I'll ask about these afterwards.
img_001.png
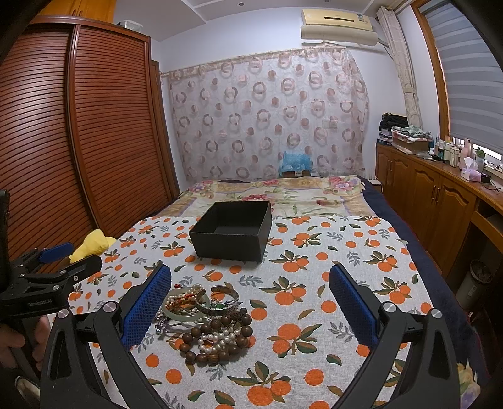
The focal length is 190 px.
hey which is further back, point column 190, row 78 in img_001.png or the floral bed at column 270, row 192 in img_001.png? Point column 190, row 78 in img_001.png
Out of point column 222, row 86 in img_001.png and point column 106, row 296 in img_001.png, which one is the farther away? Point column 222, row 86 in img_001.png
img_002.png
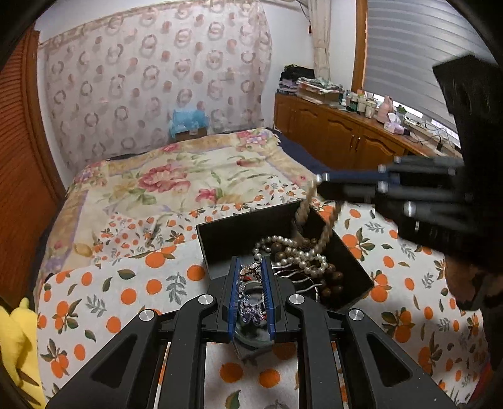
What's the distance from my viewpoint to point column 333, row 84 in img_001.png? 162 cm
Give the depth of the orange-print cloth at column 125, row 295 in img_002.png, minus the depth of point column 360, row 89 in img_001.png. -138 cm
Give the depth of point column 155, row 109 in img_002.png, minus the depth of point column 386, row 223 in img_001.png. 111 cm
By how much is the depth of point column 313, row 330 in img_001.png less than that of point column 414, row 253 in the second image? 3 cm
